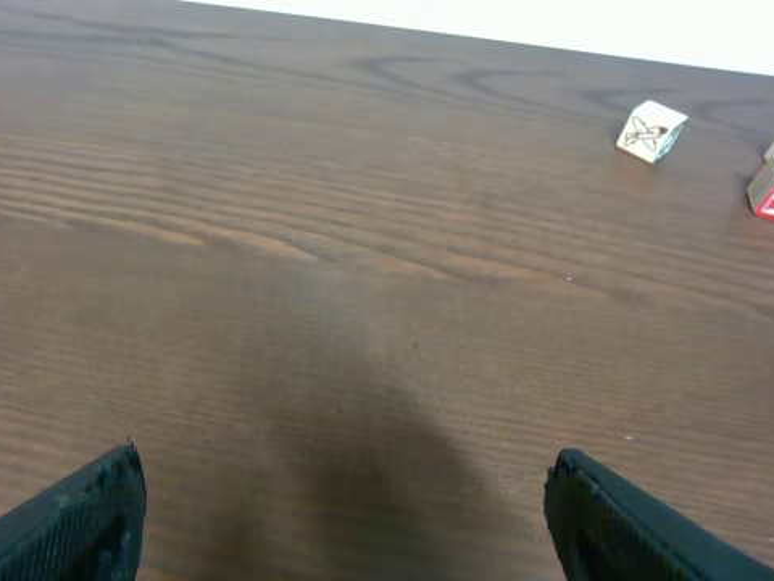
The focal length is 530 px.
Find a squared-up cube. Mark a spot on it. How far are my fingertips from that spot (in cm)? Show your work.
Where the fingertips would meet: pixel (342, 477), depth ≈ 9.5 cm
Squared-up cube: pixel (653, 126), depth ≈ 36.5 cm
Forward = object depth - fingertip depth = 36.5 - 9.5 = 27.0 cm
Right of the fingertips ≈ 21.6 cm
Down from the fingertips ≈ -15.0 cm
Distance = √(forward² + right² + down²) = √(27.0² + 21.6² + (-15.0)²) = 37.7 cm
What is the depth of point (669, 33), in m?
0.491
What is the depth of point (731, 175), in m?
0.376
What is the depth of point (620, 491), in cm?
7.5
